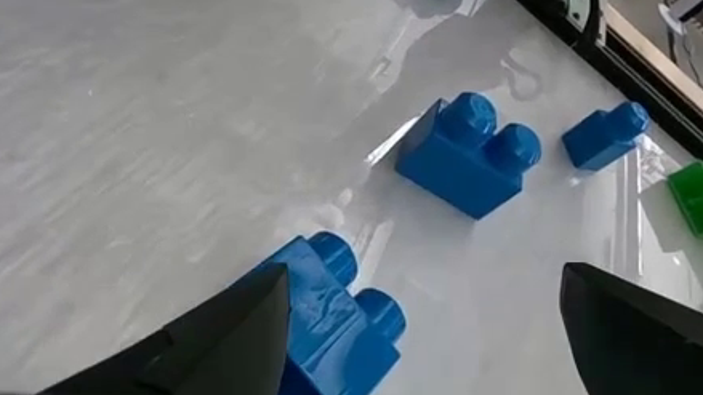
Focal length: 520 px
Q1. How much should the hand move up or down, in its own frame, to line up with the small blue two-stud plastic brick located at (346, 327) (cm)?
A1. For the arm to point straight at the small blue two-stud plastic brick located at (346, 327), its up/down shift in the gripper frame is 6.0 centimetres down.

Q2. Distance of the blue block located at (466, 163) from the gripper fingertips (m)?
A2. The blue block located at (466, 163) is 0.184 metres away.

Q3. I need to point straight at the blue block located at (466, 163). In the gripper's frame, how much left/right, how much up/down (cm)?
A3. The in-plane displacement from the gripper axis to the blue block located at (466, 163) amounts to 4.0 centimetres right and 2.4 centimetres down.

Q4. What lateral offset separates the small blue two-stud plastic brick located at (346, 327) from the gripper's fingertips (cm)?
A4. Something like 2.1 centimetres left.

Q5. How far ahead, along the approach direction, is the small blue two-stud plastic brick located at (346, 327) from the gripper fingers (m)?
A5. 0.075 metres from the fingertips.

